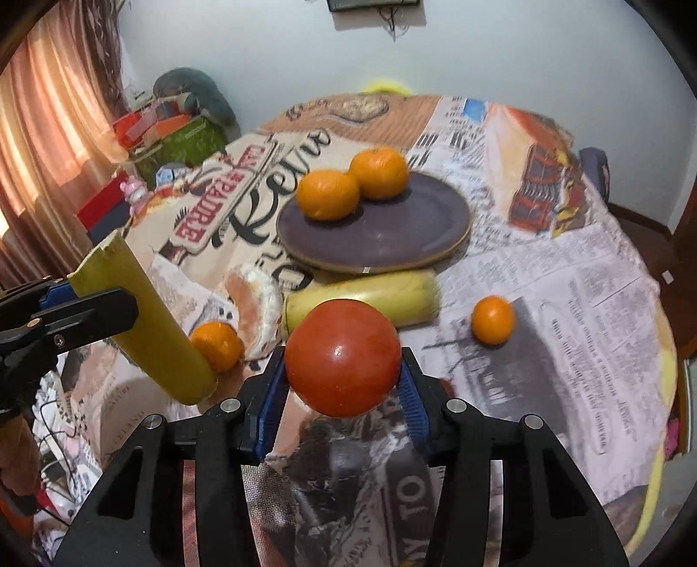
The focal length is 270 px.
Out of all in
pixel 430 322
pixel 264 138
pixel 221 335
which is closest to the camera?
pixel 221 335

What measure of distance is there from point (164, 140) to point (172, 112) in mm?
211

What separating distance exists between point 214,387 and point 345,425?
0.275 ft

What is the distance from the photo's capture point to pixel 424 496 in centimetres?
11.1

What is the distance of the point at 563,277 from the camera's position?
18.0 centimetres

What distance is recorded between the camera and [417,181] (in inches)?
11.44

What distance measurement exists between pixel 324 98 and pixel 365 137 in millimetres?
210

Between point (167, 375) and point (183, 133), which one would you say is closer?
point (167, 375)

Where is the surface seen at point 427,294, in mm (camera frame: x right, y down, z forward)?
(56, 3, 170)

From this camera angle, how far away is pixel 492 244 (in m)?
0.222

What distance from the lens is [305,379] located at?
0.304 ft

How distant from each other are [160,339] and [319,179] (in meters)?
0.205

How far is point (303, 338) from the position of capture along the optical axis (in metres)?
0.100

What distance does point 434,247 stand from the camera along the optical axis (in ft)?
0.690

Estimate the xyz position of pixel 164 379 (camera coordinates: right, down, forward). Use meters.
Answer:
(-0.095, 0.049, 0.117)

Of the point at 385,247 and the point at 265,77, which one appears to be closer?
the point at 385,247

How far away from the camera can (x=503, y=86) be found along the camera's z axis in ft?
2.599
